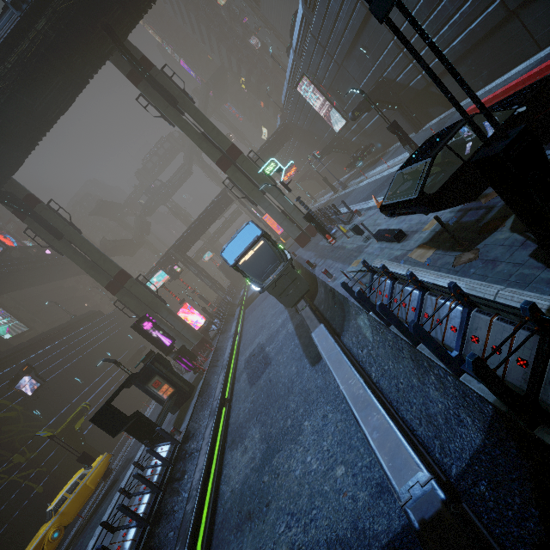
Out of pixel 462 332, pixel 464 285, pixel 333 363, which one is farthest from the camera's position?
pixel 333 363

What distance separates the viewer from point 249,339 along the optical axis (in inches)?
820

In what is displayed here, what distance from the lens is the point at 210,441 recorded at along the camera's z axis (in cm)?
1127

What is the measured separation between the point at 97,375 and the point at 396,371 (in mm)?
35098

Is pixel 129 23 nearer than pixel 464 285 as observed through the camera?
No

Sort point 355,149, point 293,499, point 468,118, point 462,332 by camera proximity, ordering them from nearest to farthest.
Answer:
point 468,118, point 462,332, point 293,499, point 355,149

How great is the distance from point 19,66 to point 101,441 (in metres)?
29.5

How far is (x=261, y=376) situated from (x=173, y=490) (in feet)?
18.4

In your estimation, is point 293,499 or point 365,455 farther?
point 293,499

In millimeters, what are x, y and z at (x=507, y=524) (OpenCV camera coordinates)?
(3063, 3289, 3623)

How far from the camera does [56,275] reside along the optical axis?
45375 mm

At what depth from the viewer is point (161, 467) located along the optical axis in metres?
11.4

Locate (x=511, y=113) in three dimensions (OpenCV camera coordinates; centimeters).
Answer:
(474, -324, 550)

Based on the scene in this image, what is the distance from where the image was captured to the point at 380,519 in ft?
16.3

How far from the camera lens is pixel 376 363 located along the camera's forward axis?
7.70 m

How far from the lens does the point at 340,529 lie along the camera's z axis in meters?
5.37

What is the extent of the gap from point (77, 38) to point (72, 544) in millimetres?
29108

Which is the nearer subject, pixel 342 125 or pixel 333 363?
pixel 333 363

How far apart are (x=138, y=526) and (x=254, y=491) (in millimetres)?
4488

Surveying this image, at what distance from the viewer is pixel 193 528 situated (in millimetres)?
7988

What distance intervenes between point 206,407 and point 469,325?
14.8m

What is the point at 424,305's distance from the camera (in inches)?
214

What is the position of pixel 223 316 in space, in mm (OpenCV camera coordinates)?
(-5893, 4724, 31172)
